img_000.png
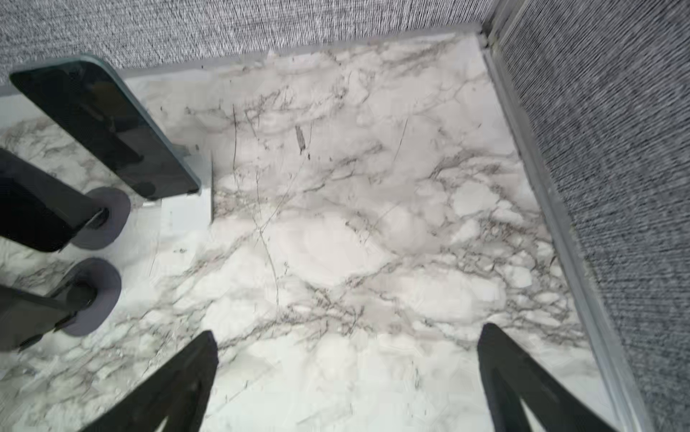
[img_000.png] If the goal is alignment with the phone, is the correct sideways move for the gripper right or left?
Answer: left
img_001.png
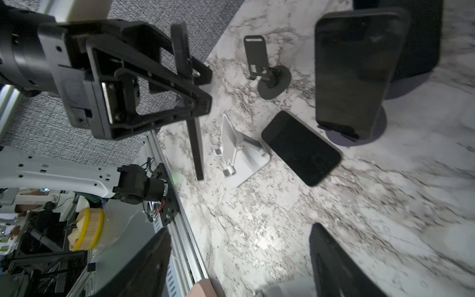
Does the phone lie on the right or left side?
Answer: right
